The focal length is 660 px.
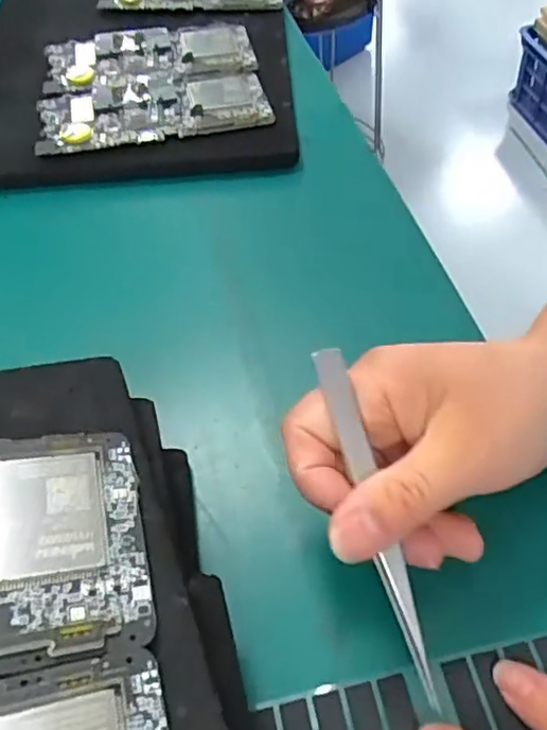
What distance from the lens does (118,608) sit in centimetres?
19.0

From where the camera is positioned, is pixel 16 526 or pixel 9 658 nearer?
pixel 9 658

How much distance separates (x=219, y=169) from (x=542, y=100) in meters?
1.319

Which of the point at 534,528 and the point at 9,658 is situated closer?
the point at 9,658

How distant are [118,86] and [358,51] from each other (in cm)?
144.4

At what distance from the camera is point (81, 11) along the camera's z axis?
53.2 centimetres

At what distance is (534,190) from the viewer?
57.26 inches

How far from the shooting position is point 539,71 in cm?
142.9

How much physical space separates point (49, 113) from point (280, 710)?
38.3 cm

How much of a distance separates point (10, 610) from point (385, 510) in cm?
11.3

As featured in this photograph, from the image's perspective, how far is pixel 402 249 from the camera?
488mm

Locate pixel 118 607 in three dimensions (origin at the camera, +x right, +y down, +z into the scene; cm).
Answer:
(-4.4, 6.8, 19.0)

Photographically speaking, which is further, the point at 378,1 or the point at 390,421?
the point at 378,1

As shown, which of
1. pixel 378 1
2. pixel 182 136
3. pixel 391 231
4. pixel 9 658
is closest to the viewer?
pixel 9 658

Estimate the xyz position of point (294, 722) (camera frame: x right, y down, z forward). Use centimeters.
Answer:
(0.8, 12.6, 23.8)

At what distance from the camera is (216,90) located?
1.482 ft

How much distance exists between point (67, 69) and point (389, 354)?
0.364 meters

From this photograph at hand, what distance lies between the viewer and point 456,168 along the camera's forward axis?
1.775 metres

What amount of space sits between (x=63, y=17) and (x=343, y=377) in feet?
1.494

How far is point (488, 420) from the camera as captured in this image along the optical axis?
0.224m

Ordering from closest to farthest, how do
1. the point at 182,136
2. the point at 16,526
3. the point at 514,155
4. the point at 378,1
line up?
the point at 16,526 < the point at 182,136 < the point at 378,1 < the point at 514,155

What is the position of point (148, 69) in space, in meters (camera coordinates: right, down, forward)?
(-0.090, -0.214, 0.467)

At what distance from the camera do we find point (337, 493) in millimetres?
229
